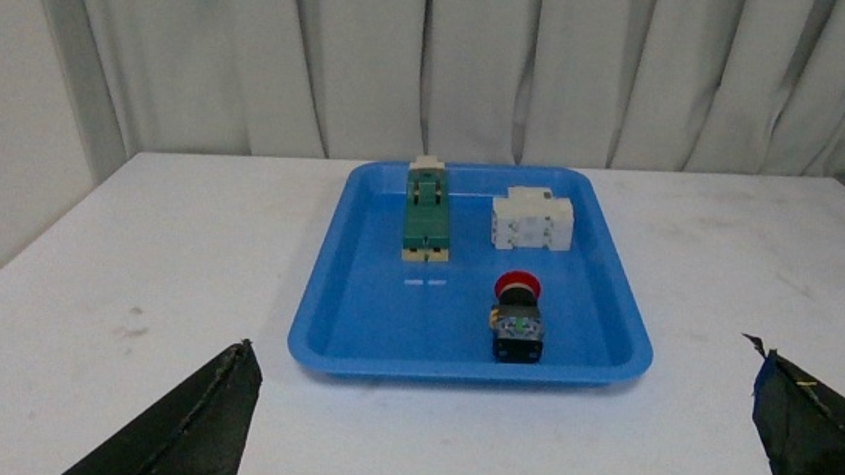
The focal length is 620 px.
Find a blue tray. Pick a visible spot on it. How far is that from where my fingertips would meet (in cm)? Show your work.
Where the fingertips would meet: at (496, 349), depth ≈ 10.2 cm
Blue tray: at (379, 314), depth ≈ 51.2 cm
Ahead = object depth - fingertip depth = 51.2 - 10.2 = 41.0 cm
Right of the fingertips ≈ -6.2 cm
Down from the fingertips ≈ 5.7 cm
Distance = sqrt(ahead^2 + right^2 + down^2) = sqrt(41.0^2 + (-6.2)^2 + 5.7^2) = 41.9 cm
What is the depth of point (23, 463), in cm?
38.6
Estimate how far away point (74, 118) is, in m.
0.658
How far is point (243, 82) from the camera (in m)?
0.685
